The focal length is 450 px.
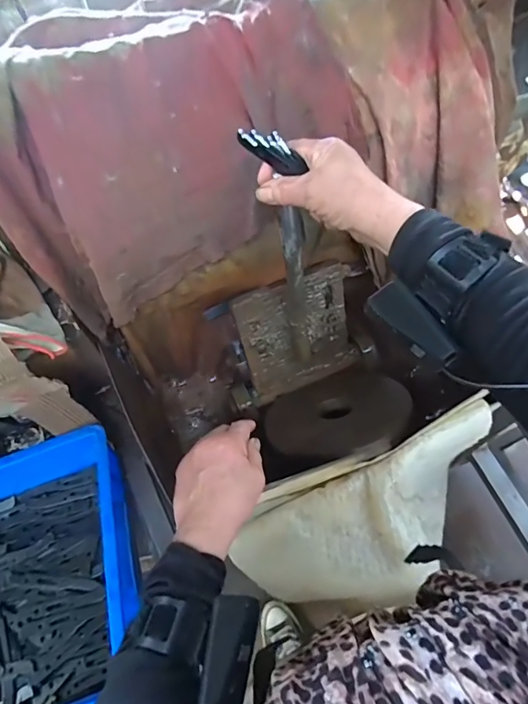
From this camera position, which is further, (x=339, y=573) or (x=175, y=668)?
(x=339, y=573)

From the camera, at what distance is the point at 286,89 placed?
43.6 centimetres

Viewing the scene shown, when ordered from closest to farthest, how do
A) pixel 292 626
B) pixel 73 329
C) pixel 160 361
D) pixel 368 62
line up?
pixel 368 62 < pixel 73 329 < pixel 160 361 < pixel 292 626

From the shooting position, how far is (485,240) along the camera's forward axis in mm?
308

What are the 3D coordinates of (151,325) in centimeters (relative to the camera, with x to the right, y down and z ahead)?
(-13.7, -3.2, 54.3)

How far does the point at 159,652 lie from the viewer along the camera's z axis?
1.028 ft

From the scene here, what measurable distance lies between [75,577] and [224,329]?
0.382m

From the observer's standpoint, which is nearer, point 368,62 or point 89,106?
point 89,106

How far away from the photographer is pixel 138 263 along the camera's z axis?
0.452 metres

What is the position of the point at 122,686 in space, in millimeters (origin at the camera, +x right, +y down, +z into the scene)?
(-95, 225, 300)

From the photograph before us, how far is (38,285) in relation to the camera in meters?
0.494

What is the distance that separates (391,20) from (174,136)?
0.254 m

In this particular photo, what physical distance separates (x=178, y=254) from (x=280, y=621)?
3.279ft

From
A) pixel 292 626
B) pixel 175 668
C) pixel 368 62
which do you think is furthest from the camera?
pixel 292 626

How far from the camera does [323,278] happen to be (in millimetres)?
564

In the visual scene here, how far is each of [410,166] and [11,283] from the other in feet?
1.517

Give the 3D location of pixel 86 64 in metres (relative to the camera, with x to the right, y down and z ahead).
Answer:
(-0.154, -0.250, 0.389)

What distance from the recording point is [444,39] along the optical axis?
1.517ft

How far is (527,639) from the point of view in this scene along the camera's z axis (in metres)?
0.214

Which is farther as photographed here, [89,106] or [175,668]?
[89,106]

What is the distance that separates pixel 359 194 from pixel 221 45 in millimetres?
209

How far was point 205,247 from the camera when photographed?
0.467m

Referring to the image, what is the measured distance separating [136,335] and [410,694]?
433 millimetres
